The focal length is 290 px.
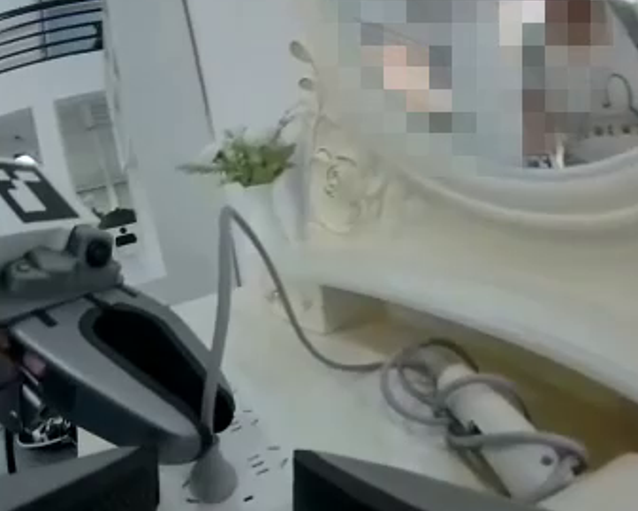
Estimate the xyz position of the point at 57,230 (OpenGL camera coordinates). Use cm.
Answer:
(-13.0, 1.9, -10.8)

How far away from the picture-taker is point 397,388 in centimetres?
26.2

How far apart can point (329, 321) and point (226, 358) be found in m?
0.139

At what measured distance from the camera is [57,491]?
1.44 inches

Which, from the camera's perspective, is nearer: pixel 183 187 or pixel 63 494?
pixel 63 494

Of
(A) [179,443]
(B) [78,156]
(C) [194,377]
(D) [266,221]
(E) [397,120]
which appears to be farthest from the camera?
(B) [78,156]

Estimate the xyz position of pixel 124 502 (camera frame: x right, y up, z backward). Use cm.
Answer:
(-5.5, -7.6, -5.4)

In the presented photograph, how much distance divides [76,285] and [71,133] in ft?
11.854

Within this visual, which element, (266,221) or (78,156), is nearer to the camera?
(266,221)

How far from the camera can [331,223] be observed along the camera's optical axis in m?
0.475

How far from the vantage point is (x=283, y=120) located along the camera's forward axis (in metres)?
0.517

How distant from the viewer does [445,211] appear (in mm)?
322

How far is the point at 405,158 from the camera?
342 mm

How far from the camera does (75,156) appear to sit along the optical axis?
239.7cm

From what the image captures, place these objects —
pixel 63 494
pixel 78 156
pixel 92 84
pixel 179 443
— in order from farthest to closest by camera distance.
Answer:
pixel 78 156
pixel 92 84
pixel 179 443
pixel 63 494

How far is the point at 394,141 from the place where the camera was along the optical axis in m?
0.348

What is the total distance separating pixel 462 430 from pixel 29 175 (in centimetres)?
32.0

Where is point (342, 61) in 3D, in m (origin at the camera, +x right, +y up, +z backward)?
(0.045, 0.261, -0.377)

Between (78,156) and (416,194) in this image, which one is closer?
(416,194)

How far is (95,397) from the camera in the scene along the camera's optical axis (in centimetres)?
8.0

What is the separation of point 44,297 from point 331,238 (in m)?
0.421

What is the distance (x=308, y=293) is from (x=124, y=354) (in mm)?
251

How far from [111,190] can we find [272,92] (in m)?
3.084
